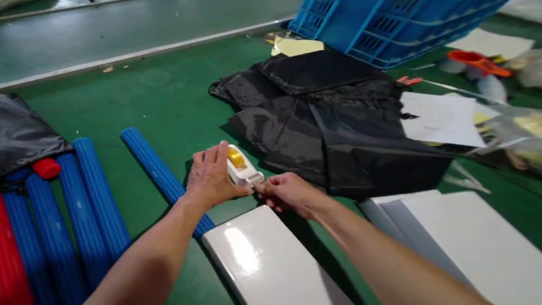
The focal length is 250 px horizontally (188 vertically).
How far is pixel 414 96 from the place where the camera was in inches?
31.71

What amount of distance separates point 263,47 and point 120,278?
90.2 centimetres

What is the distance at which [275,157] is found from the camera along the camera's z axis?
560 mm

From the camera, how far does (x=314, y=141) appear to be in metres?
0.58

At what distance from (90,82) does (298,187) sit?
2.083ft

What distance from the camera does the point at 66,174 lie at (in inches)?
15.91

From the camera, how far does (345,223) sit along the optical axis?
0.42m

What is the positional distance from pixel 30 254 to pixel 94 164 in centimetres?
20.1

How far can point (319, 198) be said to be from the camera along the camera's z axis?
0.45 meters

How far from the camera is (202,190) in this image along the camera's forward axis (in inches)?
16.90

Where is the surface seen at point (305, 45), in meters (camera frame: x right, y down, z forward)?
(0.130, -0.500, 0.908)

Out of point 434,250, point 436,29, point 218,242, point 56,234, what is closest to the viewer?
point 56,234

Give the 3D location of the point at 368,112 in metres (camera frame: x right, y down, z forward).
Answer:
(0.225, -0.137, 0.720)

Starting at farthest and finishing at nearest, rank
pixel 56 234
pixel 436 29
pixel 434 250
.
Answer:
pixel 436 29 → pixel 434 250 → pixel 56 234

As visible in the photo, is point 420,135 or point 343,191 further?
point 420,135

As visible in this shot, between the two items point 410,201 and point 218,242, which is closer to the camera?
point 410,201

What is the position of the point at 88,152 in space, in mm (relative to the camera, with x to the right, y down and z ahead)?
(-367, 12, 443)

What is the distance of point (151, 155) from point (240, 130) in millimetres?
208

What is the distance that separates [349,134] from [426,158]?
0.439 feet

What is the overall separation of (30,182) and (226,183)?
0.37 metres

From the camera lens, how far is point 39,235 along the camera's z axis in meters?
0.35

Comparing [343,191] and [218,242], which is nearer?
[343,191]

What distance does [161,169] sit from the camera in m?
0.47
